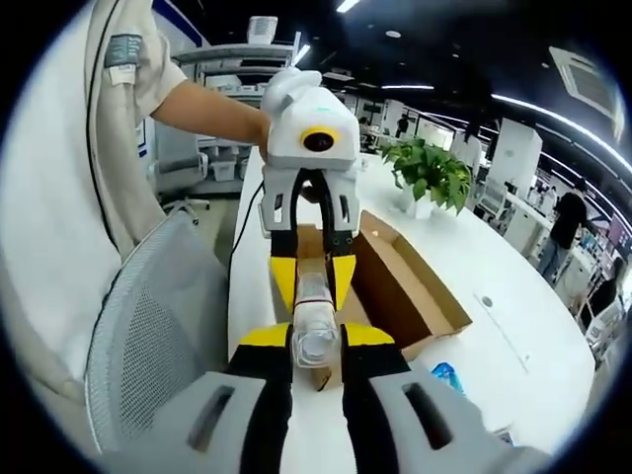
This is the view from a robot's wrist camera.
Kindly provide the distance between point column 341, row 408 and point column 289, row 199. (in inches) Approx. 10.8 in.
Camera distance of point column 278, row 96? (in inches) Approx. 5.3 in.
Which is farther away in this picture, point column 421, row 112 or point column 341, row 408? Point column 421, row 112.
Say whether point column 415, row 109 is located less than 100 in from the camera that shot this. Nope.
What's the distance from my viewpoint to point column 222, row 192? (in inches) Approx. 89.8 in.
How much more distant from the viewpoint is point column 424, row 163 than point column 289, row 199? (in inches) Approx. 16.8 in.
